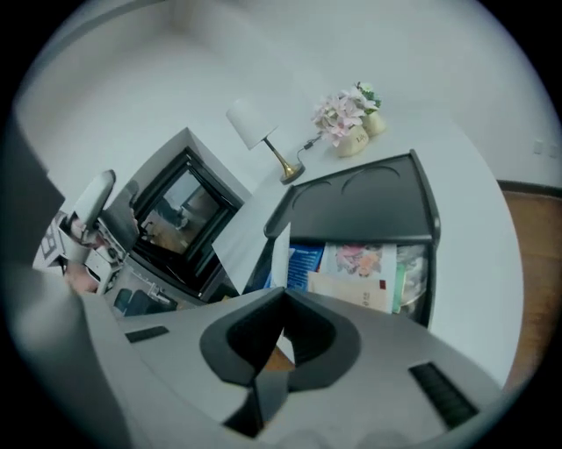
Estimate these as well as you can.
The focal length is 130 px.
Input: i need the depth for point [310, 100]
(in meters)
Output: 0.655
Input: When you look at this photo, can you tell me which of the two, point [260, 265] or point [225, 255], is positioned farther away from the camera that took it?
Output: point [225, 255]
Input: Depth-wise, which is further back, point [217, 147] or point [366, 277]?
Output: point [217, 147]
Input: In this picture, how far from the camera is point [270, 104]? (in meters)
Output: 0.812
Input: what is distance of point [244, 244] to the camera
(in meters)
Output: 0.451
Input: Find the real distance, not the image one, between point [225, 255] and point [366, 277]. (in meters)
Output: 0.503
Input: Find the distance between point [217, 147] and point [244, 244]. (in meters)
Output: 0.665
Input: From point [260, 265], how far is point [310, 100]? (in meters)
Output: 0.978
